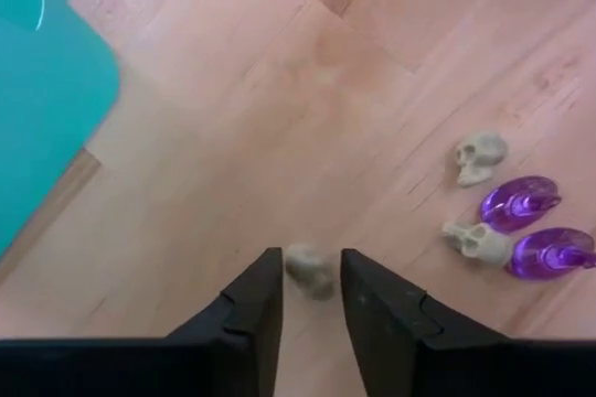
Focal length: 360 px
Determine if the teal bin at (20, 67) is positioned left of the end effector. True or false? true
